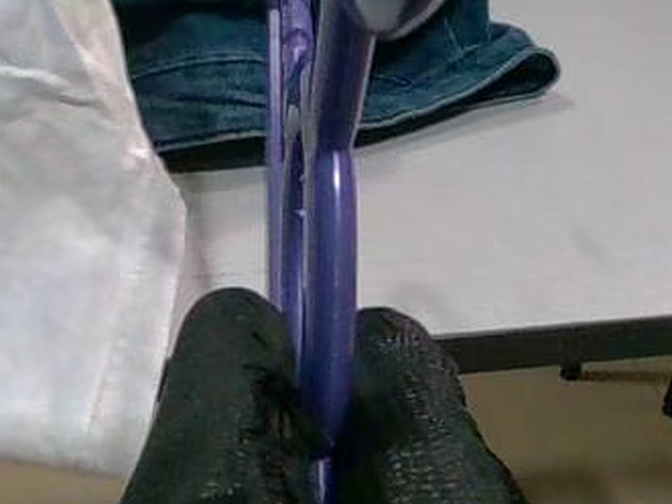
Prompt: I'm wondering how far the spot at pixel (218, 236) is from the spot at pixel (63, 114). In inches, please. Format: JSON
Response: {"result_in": 4}

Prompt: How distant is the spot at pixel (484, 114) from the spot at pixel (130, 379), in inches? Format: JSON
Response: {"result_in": 9}

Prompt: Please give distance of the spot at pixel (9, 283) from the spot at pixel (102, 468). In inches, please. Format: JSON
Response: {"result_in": 2}

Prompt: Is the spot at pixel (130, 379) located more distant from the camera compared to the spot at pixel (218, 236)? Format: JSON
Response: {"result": false}

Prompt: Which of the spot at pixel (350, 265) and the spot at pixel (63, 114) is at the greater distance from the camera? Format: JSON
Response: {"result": "spot at pixel (63, 114)"}

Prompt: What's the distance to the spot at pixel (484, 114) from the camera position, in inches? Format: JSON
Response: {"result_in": 15}

